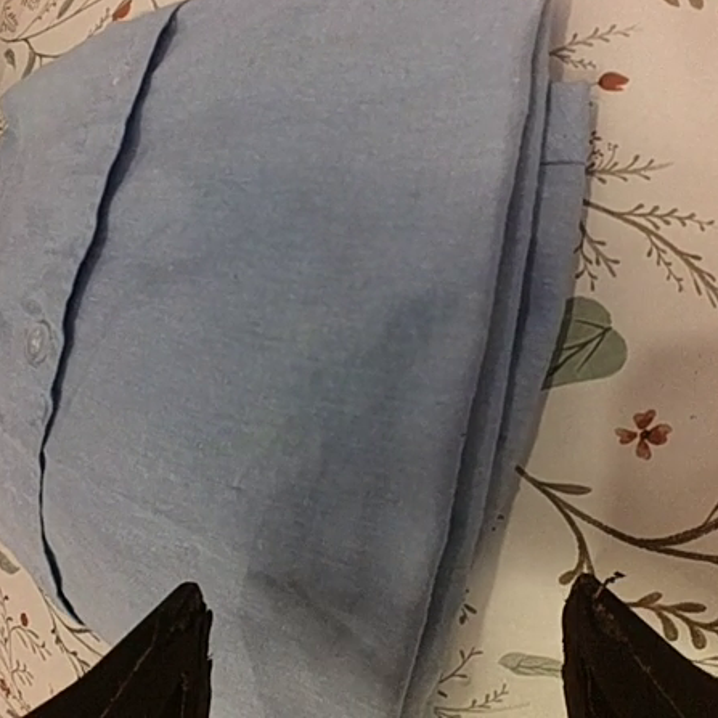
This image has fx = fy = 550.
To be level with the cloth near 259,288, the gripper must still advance 2.0 inches.
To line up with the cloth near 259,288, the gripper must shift left.
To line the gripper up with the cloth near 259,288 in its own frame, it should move 1.1 inches to the left and 1.7 inches up.
